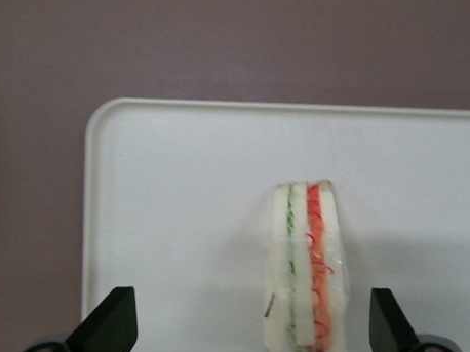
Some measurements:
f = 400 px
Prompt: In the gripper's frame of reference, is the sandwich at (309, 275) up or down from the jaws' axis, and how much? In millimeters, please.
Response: The gripper should go 54 millimeters down.

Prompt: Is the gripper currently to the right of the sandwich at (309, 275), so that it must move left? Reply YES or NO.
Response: NO

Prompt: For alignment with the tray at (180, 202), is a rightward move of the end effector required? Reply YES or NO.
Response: NO

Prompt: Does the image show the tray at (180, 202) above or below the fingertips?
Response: In the image, the tray at (180, 202) is above the fingertips.

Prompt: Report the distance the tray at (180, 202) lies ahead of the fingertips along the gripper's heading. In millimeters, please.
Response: Still 181 millimeters.

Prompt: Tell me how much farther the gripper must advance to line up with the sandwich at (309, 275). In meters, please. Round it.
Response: 0.13 meters or so.

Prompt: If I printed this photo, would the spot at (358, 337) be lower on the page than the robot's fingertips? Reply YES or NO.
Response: YES.

